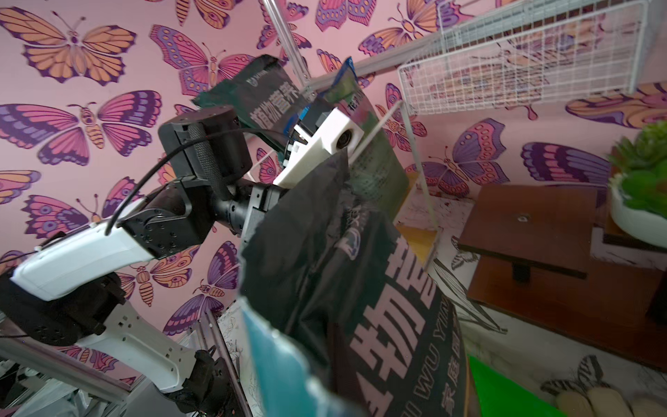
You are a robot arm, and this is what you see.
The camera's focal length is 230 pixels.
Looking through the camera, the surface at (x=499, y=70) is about 45.7 cm away.
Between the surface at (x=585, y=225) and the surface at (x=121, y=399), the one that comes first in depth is the surface at (x=585, y=225).
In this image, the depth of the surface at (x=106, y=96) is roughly 57.4 cm.
